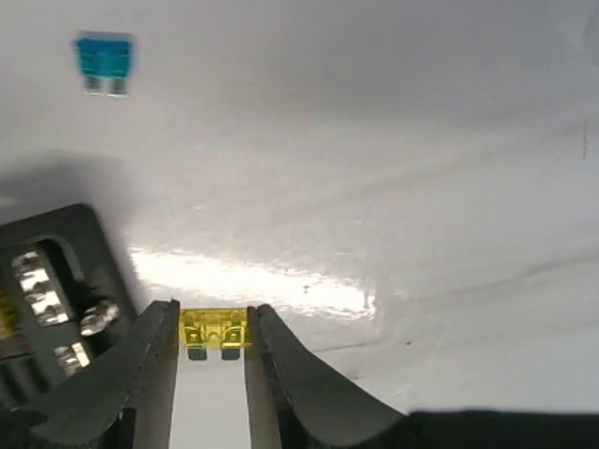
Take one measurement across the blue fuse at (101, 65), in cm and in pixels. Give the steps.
True size ≈ 1.8 cm
Opposite edges: (79, 65), (131, 65)
Size in the image = 131 - 79 = 52 px
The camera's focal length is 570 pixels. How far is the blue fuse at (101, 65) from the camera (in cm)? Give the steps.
Depth = focal length * true size / size in the image = 570 * 1.8 / 52 = 19.7 cm
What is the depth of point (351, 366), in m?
0.23
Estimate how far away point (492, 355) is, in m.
0.22
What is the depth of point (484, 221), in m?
0.20
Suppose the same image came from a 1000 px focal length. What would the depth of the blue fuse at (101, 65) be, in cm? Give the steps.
Depth = focal length * true size / size in the image = 1000 * 1.8 / 52 = 34.6 cm
